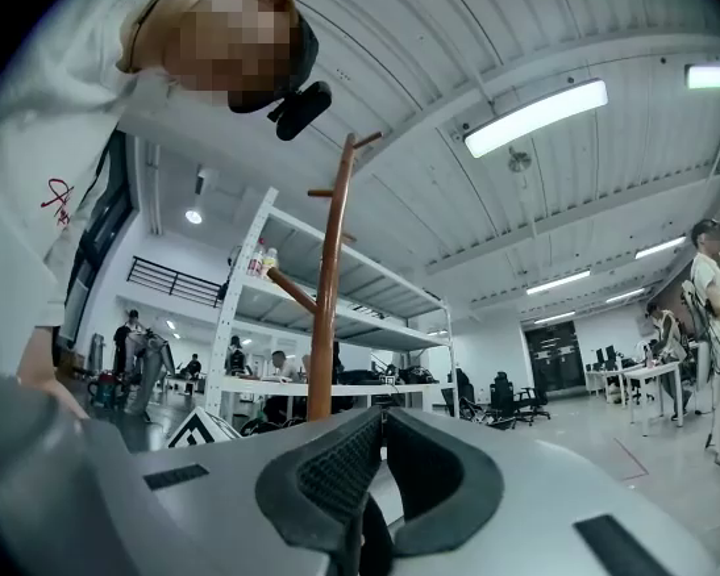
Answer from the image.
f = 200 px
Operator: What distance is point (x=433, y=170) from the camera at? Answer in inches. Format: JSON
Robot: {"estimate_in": 69.2}
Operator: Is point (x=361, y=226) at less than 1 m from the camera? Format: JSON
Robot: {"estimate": false}
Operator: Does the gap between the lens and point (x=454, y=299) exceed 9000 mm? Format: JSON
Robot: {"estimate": false}
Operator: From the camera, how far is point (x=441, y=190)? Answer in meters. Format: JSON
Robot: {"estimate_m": 1.947}
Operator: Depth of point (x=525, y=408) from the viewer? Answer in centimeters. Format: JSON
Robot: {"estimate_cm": 324.4}
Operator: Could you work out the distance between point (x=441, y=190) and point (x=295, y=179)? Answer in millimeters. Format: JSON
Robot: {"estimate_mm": 1542}
